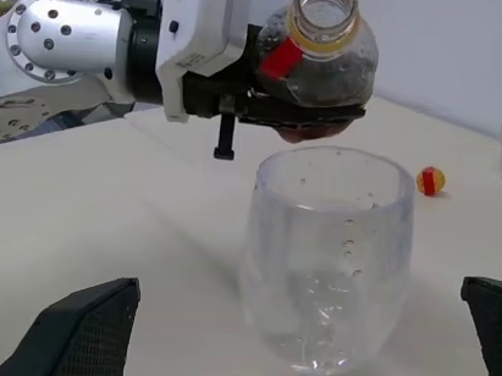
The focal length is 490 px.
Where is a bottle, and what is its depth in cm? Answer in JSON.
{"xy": [316, 49], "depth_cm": 22.3}
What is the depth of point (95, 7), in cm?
26.3
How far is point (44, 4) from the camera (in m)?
0.258
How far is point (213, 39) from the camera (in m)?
0.215
